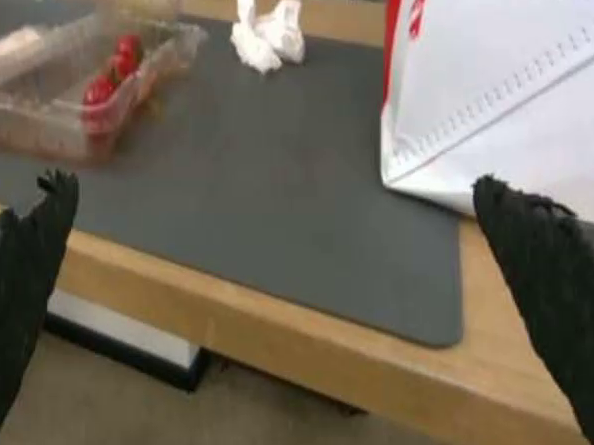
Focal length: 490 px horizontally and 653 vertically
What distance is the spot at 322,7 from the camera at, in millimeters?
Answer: 713
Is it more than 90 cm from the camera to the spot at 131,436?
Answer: Yes.
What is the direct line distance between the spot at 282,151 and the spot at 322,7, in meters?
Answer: 0.442
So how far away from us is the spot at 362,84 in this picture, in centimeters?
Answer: 44.2
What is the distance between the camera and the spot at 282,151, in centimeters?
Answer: 32.2
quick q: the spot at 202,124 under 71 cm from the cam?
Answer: Yes.
